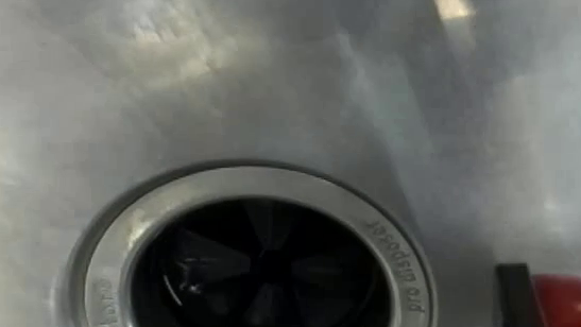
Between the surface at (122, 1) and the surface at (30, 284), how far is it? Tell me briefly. About 3.9 inches.
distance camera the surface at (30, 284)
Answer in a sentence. It's roughly 10.2 inches from the lens.
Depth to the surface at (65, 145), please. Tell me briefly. 9.3 inches or so.
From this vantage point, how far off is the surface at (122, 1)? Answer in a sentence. The depth is 8.5 inches.
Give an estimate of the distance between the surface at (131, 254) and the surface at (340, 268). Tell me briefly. approx 2.8 inches
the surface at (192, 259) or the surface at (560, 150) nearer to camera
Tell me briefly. Looks like the surface at (560, 150).
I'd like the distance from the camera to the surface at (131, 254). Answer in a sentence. It's about 10.1 inches away.
